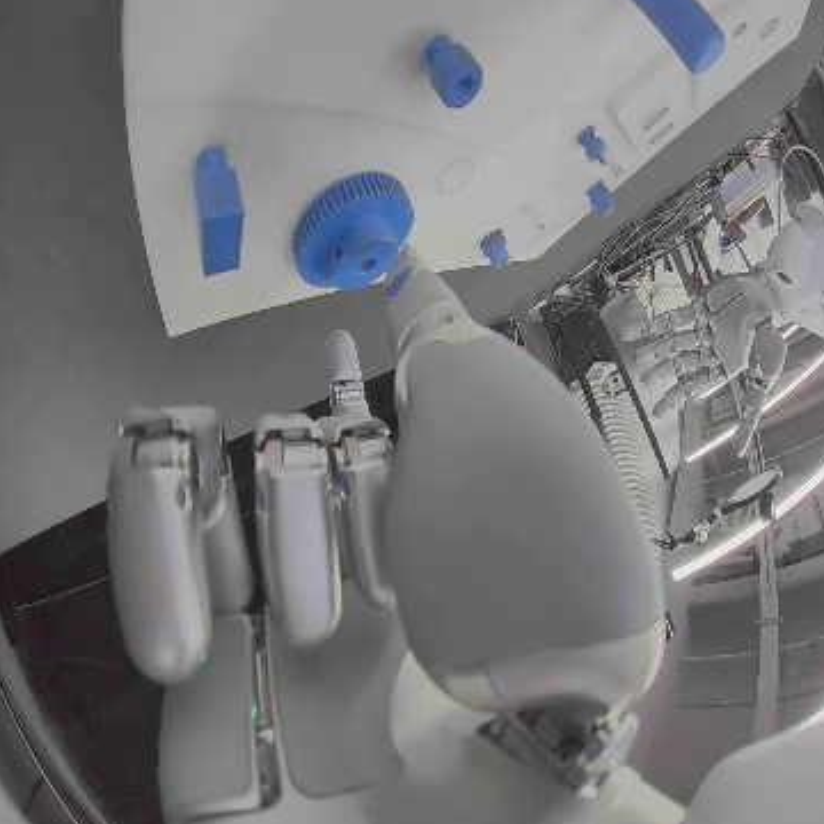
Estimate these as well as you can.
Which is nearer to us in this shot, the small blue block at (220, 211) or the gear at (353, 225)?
the small blue block
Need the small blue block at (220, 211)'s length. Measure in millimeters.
32 millimeters
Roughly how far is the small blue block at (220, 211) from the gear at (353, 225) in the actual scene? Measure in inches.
2.5 inches
